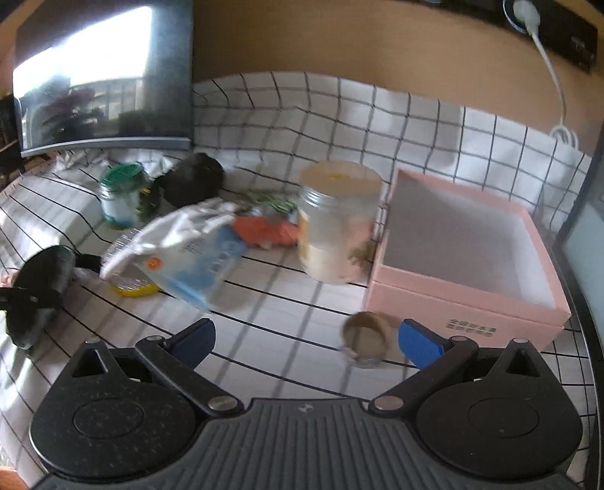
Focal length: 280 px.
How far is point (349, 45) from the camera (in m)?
0.29
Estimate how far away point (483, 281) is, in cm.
28.0
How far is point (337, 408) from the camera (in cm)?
5.7
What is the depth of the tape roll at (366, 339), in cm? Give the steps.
Physical span ~ 4.7 cm
Edge pixels: (366, 311), (366, 368)
Apparent span = 368 - 311 = 57 px
Depth = focal length * physical span / apparent span = 280 * 4.7 / 57 = 23.1 cm
